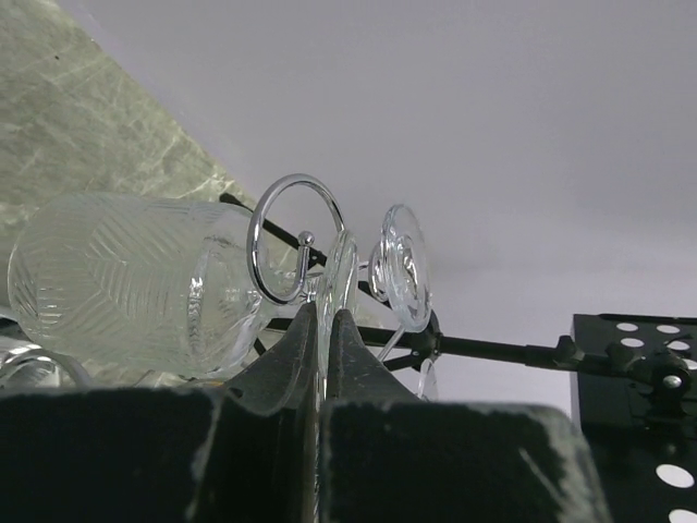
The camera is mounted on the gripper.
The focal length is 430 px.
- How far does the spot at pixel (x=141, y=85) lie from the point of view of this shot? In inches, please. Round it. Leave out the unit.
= 18
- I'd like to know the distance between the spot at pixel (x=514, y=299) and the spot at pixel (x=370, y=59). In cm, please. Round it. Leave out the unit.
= 56
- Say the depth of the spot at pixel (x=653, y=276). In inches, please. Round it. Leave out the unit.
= 24
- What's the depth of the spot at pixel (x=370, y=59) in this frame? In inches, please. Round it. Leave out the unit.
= 15
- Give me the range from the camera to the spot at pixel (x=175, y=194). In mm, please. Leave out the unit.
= 505
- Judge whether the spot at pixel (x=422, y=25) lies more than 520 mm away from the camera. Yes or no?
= No.
